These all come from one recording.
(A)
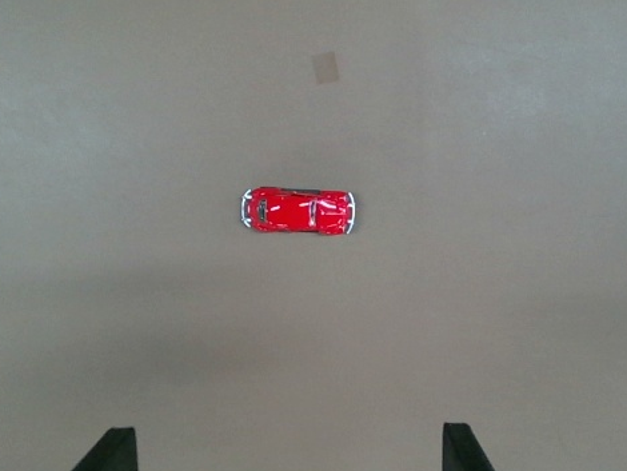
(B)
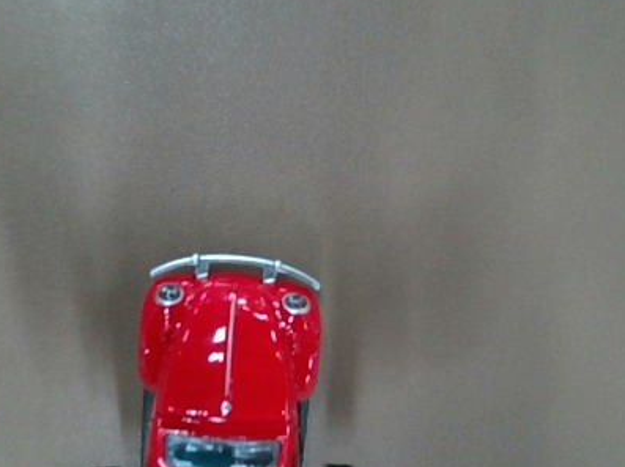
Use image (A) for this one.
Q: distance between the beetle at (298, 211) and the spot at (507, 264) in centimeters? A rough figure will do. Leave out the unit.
23

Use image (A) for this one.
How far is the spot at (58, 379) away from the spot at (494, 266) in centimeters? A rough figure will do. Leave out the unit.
49

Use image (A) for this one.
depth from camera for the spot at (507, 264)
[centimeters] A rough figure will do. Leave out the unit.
54

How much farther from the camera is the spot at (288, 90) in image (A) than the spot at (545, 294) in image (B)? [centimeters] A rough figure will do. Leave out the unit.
34

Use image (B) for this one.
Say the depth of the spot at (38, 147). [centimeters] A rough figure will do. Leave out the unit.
16

